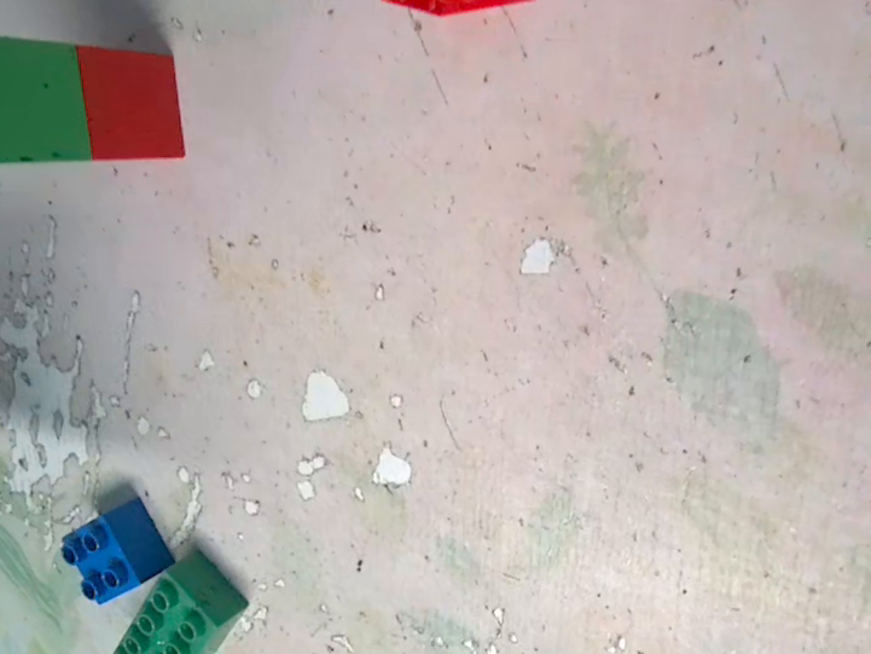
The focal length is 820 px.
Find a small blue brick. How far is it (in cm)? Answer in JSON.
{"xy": [120, 555], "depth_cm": 34.3}
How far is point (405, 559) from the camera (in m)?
0.312
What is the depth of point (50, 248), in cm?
33.2
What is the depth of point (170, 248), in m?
0.310
